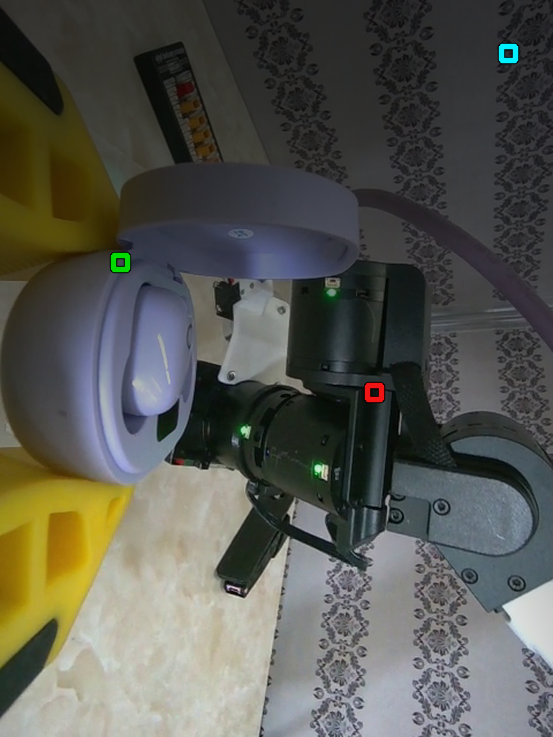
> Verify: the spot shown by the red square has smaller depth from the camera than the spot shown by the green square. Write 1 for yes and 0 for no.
0
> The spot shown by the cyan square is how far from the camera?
49.9 centimetres
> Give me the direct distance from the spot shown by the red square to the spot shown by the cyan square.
50.6 centimetres
